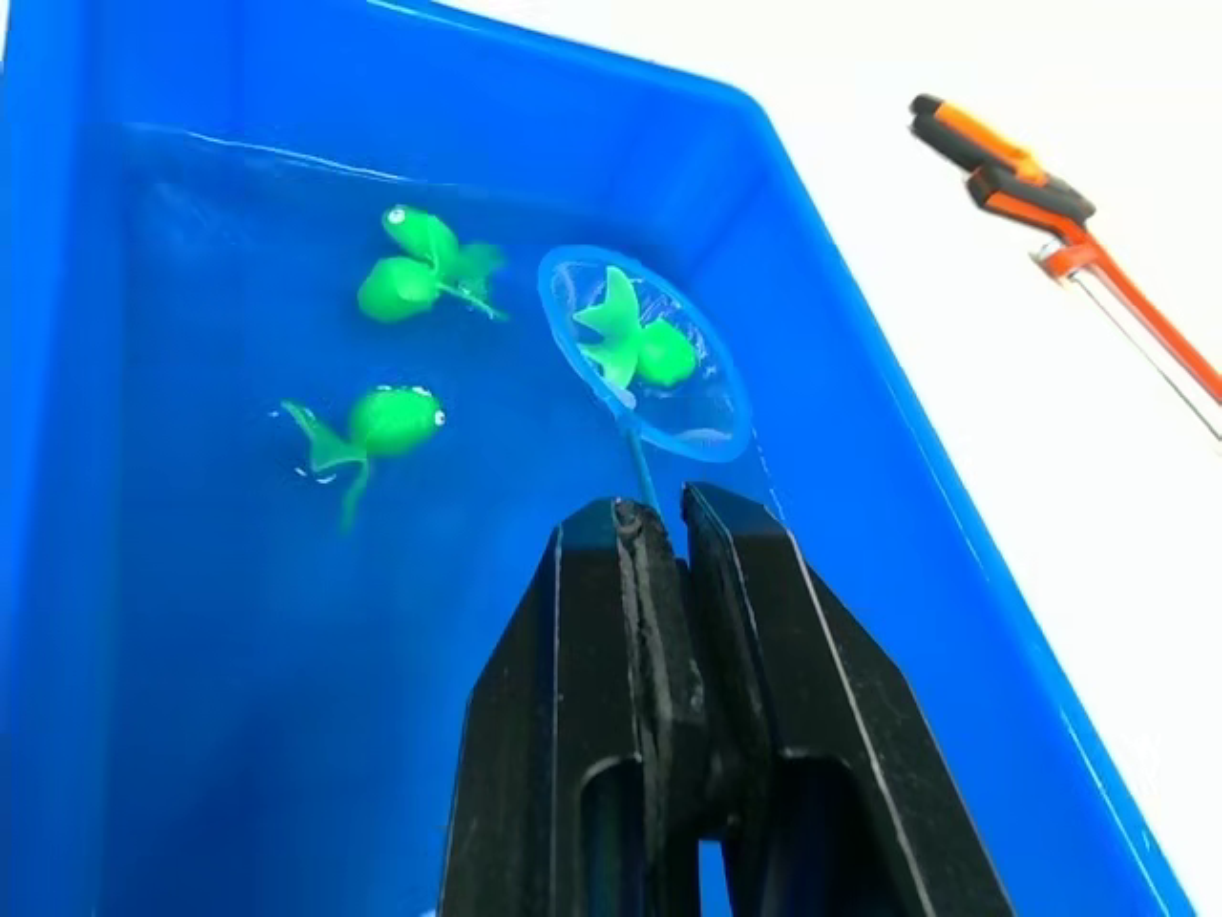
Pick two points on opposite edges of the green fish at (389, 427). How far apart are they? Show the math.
Real size ~ 3.3 cm
Opposite edges: (310, 467), (438, 403)
Size in the image = sqrt((438 - 310)**2 + (467 - 403)**2) = 143 px
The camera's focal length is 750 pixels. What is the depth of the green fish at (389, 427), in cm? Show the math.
Depth = focal length * real size / size in the image = 750 * 3.3 / 143 = 17.3 cm
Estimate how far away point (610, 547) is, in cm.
7.3
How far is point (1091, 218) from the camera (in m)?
0.513
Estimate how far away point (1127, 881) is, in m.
0.141
